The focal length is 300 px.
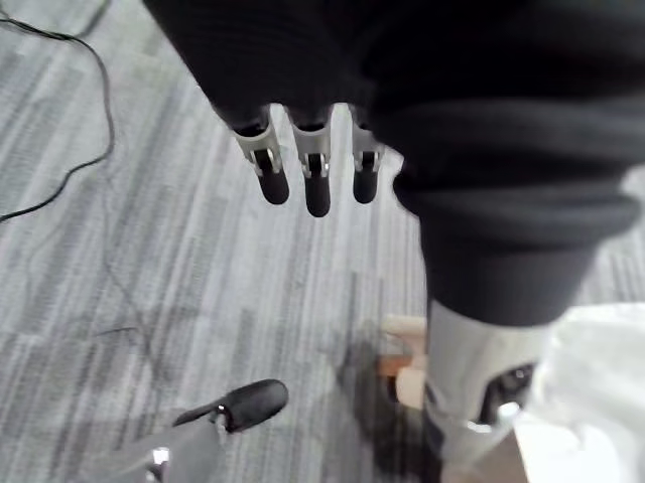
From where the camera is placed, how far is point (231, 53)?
58 millimetres

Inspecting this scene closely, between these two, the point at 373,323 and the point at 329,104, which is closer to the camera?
the point at 329,104

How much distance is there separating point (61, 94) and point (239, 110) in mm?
776

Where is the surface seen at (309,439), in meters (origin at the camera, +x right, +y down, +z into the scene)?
(-0.042, 0.376, 0.608)

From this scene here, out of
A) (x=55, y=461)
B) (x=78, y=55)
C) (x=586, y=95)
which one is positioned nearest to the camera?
(x=586, y=95)

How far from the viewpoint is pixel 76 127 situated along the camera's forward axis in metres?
0.60

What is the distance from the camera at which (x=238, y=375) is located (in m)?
0.59

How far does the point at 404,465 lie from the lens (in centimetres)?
67.6

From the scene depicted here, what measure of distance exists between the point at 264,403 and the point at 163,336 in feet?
0.73

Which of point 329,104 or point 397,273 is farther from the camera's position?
point 397,273

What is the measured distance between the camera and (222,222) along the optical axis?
0.66 metres

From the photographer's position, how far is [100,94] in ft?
2.08

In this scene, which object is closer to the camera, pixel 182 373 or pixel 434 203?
pixel 434 203

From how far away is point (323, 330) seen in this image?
2.246 ft

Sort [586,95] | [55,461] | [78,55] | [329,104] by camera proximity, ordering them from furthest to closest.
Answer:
[78,55]
[55,461]
[329,104]
[586,95]

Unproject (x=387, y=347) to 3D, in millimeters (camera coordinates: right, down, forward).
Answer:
(136, 236, 738)

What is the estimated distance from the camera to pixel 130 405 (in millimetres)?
518

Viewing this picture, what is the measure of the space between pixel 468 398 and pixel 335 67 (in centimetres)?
11.0

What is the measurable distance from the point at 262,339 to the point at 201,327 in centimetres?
12.2

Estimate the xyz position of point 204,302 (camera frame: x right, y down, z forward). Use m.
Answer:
(-0.253, 0.104, 0.608)

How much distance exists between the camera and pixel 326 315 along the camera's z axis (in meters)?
0.70

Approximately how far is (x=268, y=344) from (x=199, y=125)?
20.32 inches

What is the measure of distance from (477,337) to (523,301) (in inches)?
0.54
